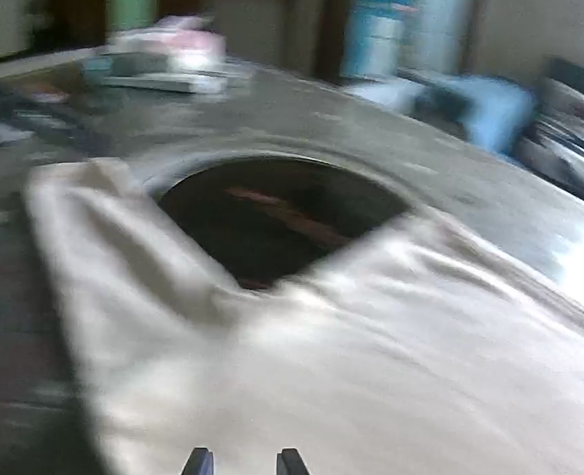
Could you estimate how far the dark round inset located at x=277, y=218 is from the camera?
Somewhere near 40.2 cm.
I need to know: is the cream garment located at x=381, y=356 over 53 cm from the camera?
no
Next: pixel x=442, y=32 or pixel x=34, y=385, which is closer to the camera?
Should be pixel x=34, y=385.
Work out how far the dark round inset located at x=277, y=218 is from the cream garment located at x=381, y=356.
Just about 16.2 cm.
